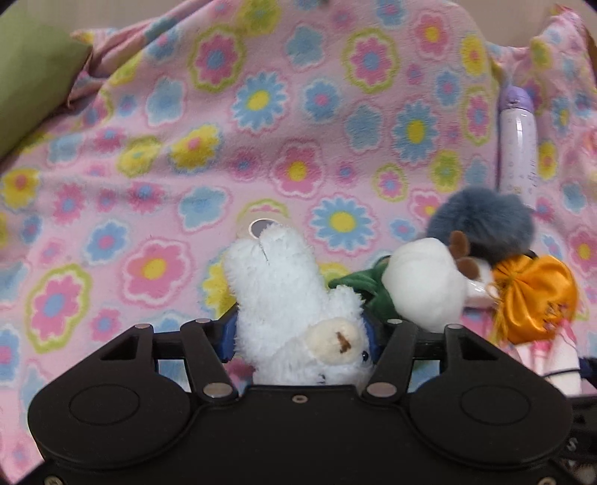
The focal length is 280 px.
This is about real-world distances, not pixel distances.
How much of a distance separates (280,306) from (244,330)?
0.019 m

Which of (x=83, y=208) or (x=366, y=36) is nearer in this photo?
(x=83, y=208)

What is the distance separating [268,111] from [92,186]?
0.664 ft

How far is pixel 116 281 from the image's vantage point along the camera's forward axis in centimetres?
18.1

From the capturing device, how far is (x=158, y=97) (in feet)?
0.884

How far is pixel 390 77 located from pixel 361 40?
5.6cm

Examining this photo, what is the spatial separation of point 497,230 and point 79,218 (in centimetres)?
36.9

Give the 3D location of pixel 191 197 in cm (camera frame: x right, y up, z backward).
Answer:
(-10.8, 4.4, -25.6)

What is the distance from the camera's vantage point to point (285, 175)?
0.972 feet

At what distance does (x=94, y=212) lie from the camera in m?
0.216

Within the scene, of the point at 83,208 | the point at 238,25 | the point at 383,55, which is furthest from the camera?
the point at 383,55

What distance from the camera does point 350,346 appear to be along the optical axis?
9.9cm

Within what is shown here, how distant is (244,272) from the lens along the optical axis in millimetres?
131

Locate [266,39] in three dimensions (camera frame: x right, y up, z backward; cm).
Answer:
(-3.9, 22.8, -24.9)

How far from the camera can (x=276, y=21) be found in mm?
237

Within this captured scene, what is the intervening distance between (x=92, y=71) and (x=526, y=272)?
0.568 metres

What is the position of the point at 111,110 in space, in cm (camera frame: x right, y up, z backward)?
(-24.3, 16.9, -26.5)

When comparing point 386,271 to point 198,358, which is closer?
point 198,358

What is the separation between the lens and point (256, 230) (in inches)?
8.46

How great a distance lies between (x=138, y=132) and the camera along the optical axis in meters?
0.264

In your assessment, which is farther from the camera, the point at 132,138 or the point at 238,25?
the point at 132,138

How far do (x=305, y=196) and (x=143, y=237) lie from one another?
16.6cm

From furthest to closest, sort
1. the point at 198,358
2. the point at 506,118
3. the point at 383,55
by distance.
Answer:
the point at 506,118
the point at 383,55
the point at 198,358
